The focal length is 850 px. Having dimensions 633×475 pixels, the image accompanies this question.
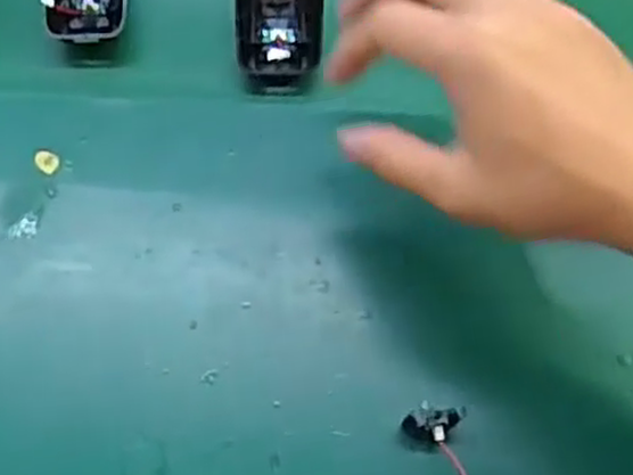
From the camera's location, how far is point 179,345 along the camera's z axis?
0.38 meters

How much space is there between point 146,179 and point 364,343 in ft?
0.43

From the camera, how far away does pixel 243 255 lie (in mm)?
397

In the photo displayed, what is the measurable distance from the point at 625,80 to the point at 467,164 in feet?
0.18

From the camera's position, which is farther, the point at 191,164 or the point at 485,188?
the point at 191,164

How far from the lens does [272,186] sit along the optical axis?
0.41 m

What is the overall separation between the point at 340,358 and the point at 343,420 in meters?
0.03

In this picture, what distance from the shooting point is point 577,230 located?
11.55 inches

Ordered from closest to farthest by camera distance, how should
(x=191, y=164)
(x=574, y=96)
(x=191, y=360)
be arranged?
1. (x=574, y=96)
2. (x=191, y=360)
3. (x=191, y=164)

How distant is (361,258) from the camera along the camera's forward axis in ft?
1.32

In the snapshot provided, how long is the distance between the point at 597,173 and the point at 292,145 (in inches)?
6.91

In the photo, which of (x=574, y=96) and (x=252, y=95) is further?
(x=252, y=95)

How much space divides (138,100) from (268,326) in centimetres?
14.3

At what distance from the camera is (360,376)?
380 mm

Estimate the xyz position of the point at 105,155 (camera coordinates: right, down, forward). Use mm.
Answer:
(-106, -41, 414)

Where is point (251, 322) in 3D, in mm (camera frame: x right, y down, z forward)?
(-30, 39, 385)

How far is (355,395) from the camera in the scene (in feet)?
1.24

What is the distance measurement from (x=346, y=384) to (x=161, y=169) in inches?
5.42

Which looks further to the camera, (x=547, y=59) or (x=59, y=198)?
(x=59, y=198)

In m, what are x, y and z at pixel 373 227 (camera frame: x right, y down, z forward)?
(0.027, -0.005, 0.408)

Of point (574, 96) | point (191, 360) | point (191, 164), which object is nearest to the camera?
point (574, 96)

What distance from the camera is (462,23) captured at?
298 millimetres

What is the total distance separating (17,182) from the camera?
40.4cm
